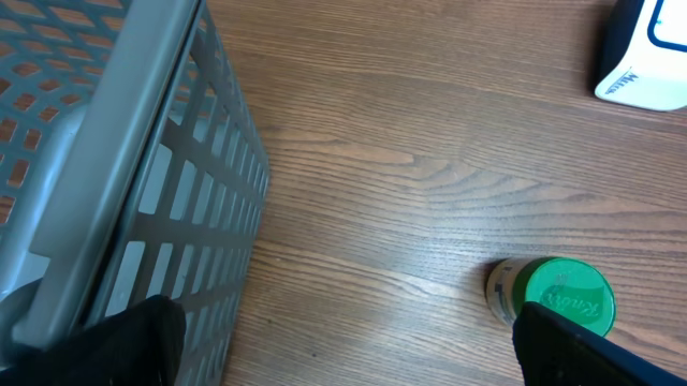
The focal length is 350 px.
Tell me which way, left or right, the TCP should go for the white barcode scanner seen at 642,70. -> right
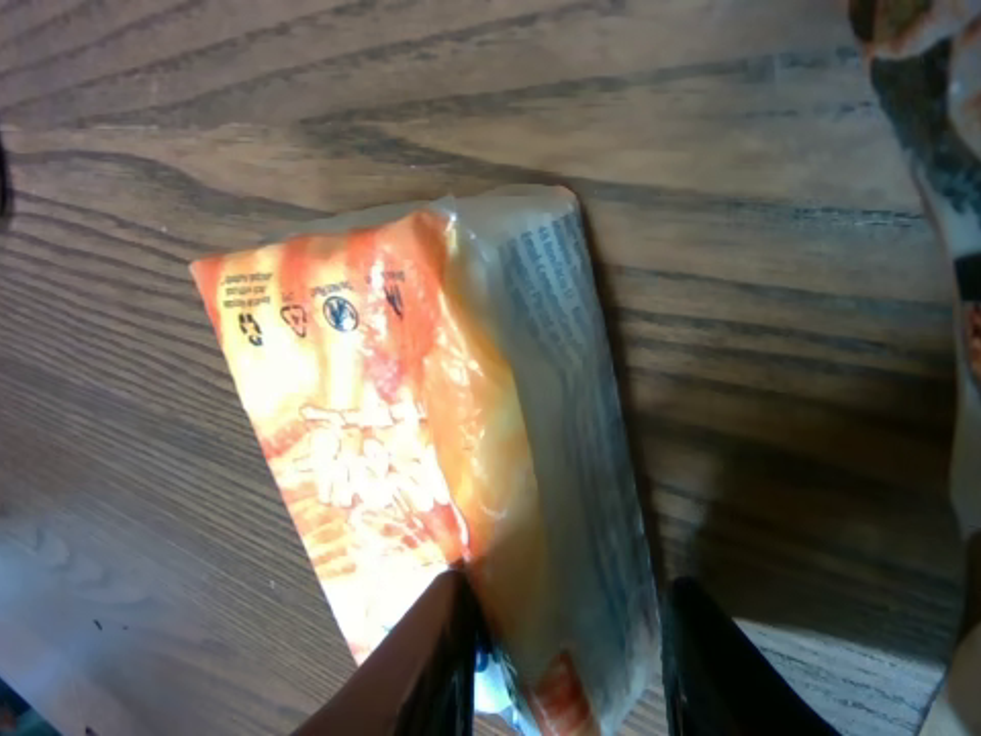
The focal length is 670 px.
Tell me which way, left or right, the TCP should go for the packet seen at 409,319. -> left
